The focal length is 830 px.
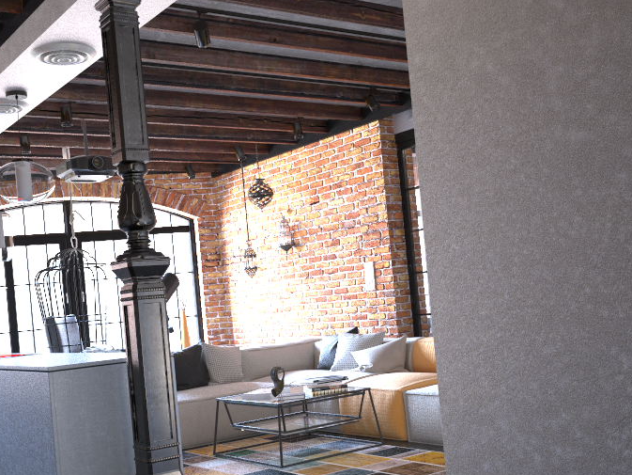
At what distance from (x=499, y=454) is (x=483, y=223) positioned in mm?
513

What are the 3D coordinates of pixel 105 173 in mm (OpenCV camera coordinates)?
(-1696, -513, 6708)

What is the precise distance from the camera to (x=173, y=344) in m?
46.5

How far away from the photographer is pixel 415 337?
7.47m

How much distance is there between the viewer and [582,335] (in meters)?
1.66

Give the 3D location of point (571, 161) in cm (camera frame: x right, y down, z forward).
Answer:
(50, -15, 168)

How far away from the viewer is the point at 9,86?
4.82 m

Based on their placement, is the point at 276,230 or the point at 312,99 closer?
the point at 312,99

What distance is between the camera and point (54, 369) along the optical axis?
11.7ft

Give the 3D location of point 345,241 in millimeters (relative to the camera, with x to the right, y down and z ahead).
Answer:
(275, 38, 7933)

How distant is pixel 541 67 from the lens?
5.68 feet

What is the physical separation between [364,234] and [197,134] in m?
1.80

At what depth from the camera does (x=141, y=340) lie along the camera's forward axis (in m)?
3.46

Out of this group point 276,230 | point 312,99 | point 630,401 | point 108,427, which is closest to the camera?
point 630,401

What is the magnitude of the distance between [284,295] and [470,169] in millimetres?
6958

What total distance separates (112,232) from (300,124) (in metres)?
3.06

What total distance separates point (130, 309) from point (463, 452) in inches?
77.8

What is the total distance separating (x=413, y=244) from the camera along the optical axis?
24.6 ft

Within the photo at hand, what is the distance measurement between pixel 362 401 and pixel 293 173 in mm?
3542

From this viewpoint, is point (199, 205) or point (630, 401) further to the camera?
point (199, 205)

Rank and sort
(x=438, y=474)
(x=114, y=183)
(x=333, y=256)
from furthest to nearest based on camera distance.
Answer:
(x=114, y=183) → (x=333, y=256) → (x=438, y=474)

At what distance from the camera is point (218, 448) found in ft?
19.7
